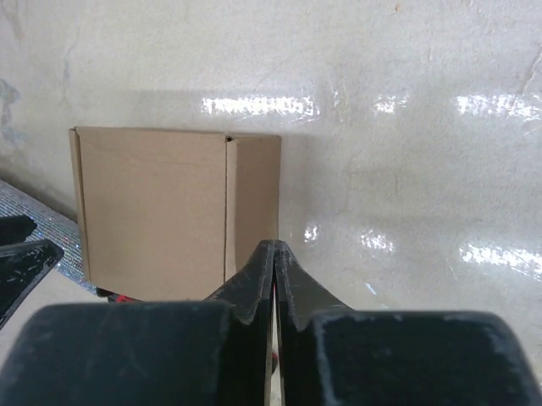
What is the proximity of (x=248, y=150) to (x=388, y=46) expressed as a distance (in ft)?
0.304

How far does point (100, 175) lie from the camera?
193mm

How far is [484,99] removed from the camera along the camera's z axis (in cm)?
16.5

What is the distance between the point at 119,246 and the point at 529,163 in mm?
228

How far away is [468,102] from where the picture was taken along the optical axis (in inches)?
6.60

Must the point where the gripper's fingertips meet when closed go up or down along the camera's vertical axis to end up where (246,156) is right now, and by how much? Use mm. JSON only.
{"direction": "up", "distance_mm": 44}

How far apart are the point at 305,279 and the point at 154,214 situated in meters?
0.116

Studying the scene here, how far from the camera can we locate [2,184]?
30.6 cm

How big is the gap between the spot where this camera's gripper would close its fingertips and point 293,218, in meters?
0.073

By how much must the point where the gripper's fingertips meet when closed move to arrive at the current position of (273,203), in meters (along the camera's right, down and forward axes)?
(-0.001, -0.021, 0.062)

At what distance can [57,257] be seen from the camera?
0.189 m

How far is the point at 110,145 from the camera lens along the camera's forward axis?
0.186 metres

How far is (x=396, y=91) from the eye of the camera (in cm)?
17.9

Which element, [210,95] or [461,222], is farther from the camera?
[210,95]

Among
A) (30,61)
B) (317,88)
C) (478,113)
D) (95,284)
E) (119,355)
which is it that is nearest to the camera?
(119,355)

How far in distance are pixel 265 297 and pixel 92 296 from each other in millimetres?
303

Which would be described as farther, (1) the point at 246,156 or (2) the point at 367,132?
(2) the point at 367,132

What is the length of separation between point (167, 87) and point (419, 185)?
0.587ft

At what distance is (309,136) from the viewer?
203mm

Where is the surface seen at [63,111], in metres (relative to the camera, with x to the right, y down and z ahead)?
(-0.180, -0.082, 0.277)

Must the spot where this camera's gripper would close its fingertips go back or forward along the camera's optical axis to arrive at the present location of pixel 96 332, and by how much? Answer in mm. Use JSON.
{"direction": "back", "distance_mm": 117}

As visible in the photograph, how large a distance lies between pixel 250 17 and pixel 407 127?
114mm

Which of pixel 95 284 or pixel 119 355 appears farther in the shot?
pixel 95 284

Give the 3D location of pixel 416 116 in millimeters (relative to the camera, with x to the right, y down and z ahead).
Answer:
(75, -50, 178)

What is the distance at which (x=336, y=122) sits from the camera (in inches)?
7.67

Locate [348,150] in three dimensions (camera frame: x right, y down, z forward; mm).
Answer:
(42, -34, 196)

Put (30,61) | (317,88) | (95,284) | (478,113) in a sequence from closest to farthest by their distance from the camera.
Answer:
1. (478,113)
2. (317,88)
3. (95,284)
4. (30,61)
